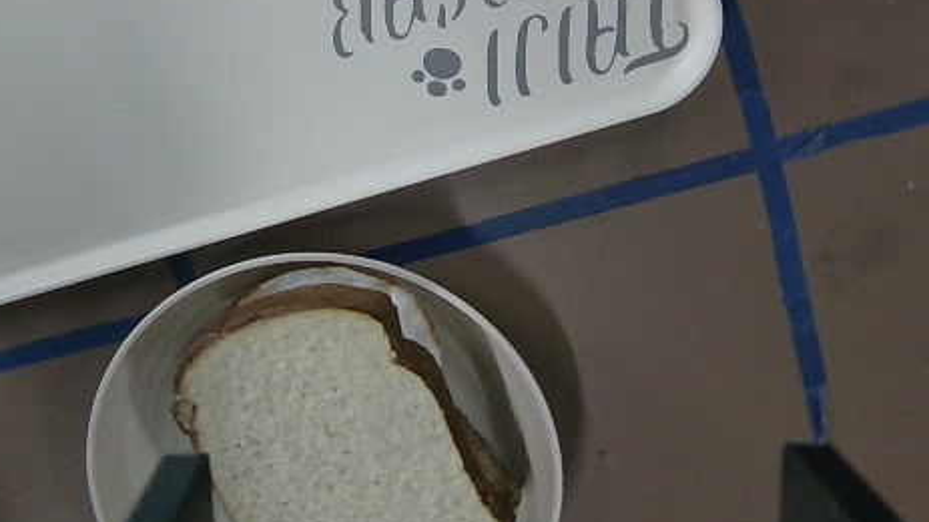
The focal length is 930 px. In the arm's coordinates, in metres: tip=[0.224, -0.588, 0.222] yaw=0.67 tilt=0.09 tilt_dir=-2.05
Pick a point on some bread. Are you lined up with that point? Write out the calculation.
Bread: at (340, 444)
Where the gripper would land: (498, 191)
Offset right in the picture ≈ -0.063 m
Offset up in the picture ≈ -0.098 m
Picture right, in the arm's axes = (cos(yaw), sin(yaw)) = (cos(0.67), sin(0.67)) = (0.784, 0.621)
Picture up, in the arm's axes = (-sin(yaw), cos(yaw)) = (-0.621, 0.784)
Move = offset right * picture right + offset up * picture up = -0.063 * (0.784, 0.621) + (-0.098) * (-0.621, 0.784) = (0.011, -0.116) m
New position = tip + move = (0.224, -0.588) + (0.011, -0.116) = (0.235, -0.704) m
Distance to move = sqrt(0.011^2 + (-0.116)^2) = 0.117 m
Lined up (within 0.02 m)? 0.117 >= 0.02, so no
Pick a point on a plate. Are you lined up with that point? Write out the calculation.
Plate: at (133, 432)
Where the gripper would land: (498, 191)
Offset right in the picture ≈ -0.157 m
Offset up in the picture ≈ -0.104 m
Picture right, in the arm's axes = (cos(yaw), sin(yaw)) = (cos(0.67), sin(0.67)) = (0.784, 0.621)
Picture up, in the arm's axes = (-sin(yaw), cos(yaw)) = (-0.621, 0.784)
Move = offset right * picture right + offset up * picture up = -0.157 * (0.784, 0.621) + (-0.104) * (-0.621, 0.784) = (-0.059, -0.179) m
New position = tip + move = (0.224, -0.588) + (-0.059, -0.179) = (0.165, -0.767) m
Distance to move = sqrt((-0.059)^2 + (-0.179)^2) = 0.188 m
Lined up (within 0.02 m)? 0.188 >= 0.02, so no
